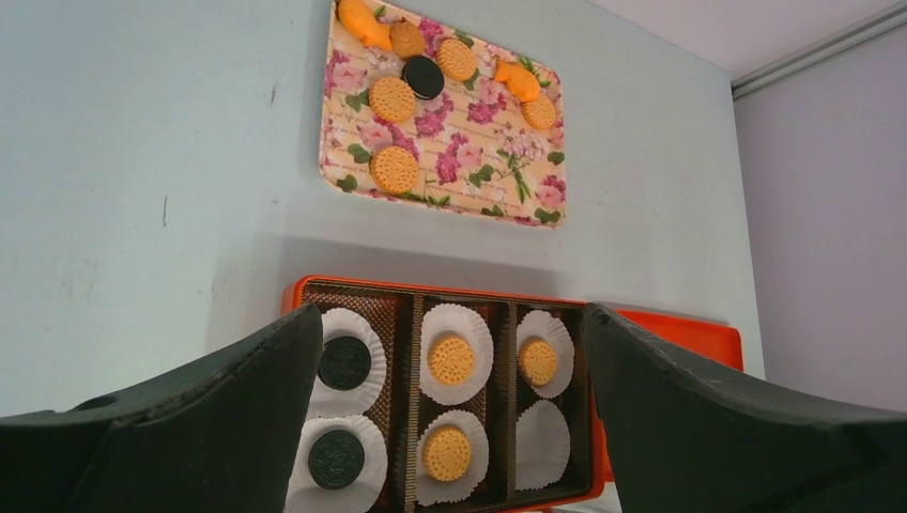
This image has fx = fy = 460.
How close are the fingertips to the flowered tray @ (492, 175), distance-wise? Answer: about 394mm
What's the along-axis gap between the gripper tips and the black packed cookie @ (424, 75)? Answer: about 377mm
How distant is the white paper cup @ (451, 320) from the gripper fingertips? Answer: about 311mm
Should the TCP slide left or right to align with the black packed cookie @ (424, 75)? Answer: left
